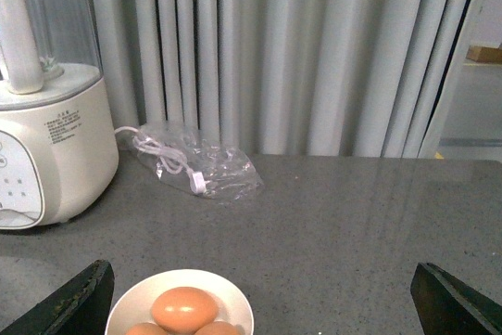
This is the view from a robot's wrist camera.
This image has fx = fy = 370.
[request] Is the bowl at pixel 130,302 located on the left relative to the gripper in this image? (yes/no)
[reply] Yes.
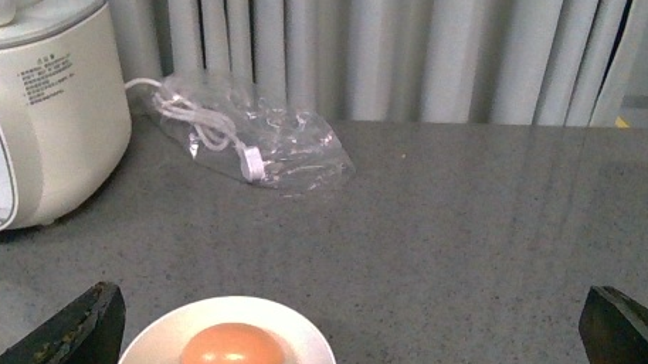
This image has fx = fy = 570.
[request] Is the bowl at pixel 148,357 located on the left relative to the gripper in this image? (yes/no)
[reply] Yes.
